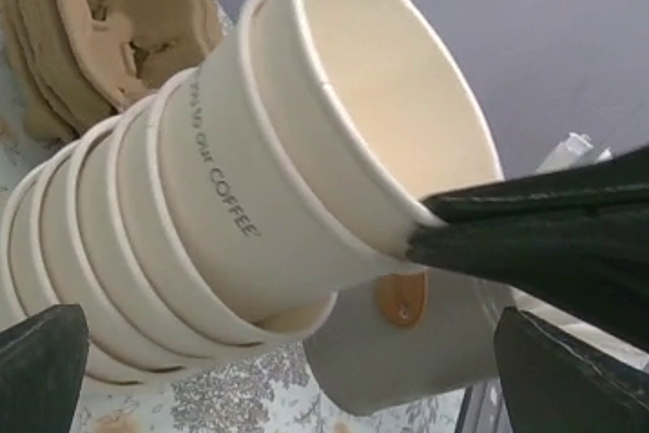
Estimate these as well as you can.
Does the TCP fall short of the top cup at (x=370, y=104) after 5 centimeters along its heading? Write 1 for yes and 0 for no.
1

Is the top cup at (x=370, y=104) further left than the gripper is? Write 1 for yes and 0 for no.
0

